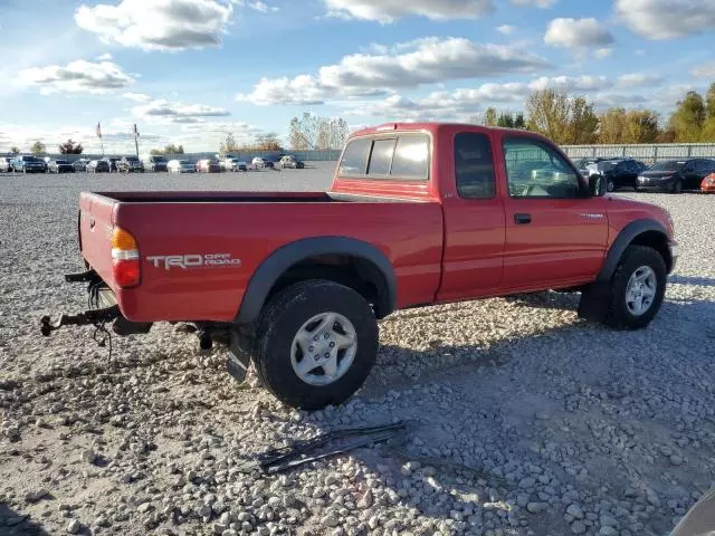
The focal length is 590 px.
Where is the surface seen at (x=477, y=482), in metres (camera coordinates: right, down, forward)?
(0.68, 1.22, 3.37)

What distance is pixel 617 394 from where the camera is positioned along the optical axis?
4.51 metres

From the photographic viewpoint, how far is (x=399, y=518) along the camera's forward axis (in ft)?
9.93

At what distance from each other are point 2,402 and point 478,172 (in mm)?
4074

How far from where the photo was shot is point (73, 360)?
5059 mm

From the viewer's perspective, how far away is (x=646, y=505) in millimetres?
3195

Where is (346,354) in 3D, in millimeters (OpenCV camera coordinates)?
(-77, 627, 4301)

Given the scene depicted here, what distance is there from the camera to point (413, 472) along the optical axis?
3.44 meters

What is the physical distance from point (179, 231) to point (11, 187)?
33783mm

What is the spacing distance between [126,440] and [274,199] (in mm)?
2895

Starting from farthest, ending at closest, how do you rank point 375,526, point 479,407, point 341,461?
point 479,407, point 341,461, point 375,526

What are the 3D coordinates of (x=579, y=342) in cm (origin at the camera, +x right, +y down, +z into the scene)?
(214, 72, 572)

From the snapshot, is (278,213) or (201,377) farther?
(201,377)

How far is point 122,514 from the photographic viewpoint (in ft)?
9.95

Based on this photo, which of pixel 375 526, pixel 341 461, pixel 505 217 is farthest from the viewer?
pixel 505 217

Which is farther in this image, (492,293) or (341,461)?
(492,293)

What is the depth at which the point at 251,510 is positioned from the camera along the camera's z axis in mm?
3070

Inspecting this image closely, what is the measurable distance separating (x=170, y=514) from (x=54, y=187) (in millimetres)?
33732

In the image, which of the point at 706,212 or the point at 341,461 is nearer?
the point at 341,461

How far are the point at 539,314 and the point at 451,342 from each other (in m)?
1.53

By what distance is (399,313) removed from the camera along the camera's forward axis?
21.9 ft

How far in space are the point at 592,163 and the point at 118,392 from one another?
2823 cm

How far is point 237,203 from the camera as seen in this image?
12.4 ft
